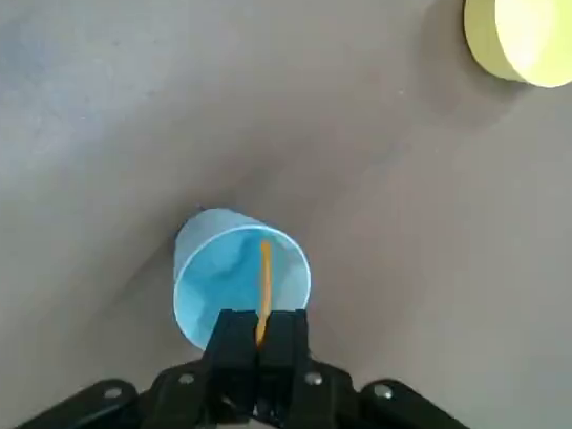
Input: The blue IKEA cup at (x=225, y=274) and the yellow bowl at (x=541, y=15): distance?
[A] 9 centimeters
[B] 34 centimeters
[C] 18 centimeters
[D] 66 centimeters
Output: B
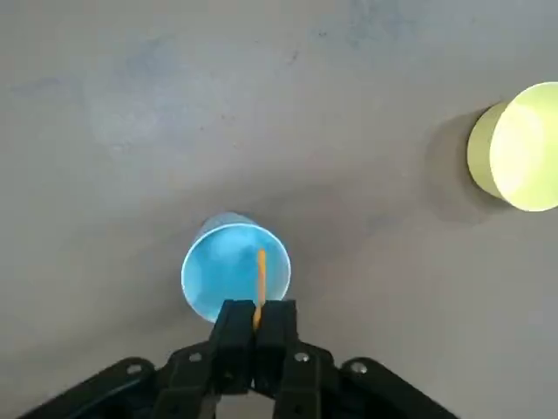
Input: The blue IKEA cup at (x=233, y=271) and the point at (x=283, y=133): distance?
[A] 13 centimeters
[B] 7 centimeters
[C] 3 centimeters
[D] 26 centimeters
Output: A
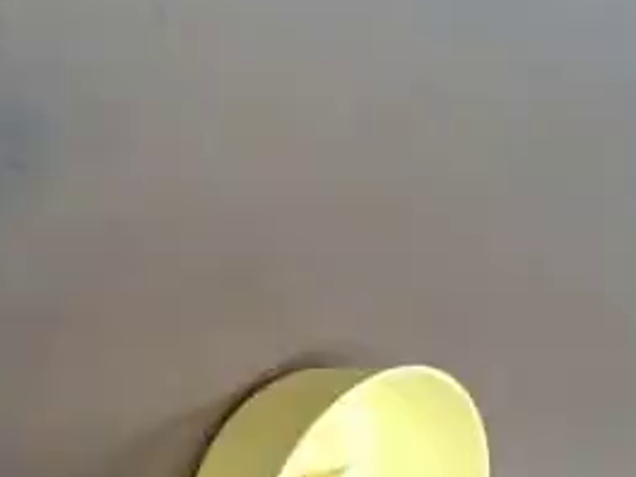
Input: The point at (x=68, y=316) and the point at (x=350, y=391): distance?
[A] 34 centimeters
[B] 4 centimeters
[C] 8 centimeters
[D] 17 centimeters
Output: C
